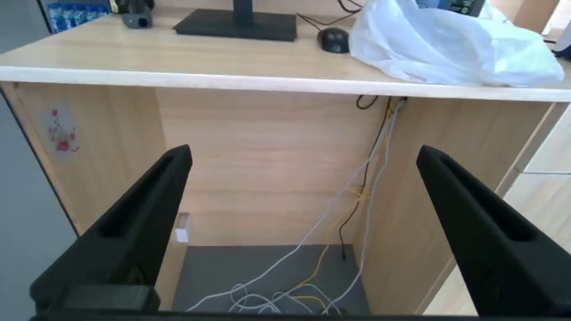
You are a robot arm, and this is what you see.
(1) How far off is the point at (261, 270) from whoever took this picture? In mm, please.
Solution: 1193 mm
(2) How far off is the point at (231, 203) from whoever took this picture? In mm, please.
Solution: 1145 mm
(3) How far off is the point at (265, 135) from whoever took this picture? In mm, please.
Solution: 970 mm
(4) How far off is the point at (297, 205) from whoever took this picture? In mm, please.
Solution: 1170 mm
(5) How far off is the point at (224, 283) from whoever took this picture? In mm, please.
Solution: 1146 mm
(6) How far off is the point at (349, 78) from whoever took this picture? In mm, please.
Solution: 389 mm
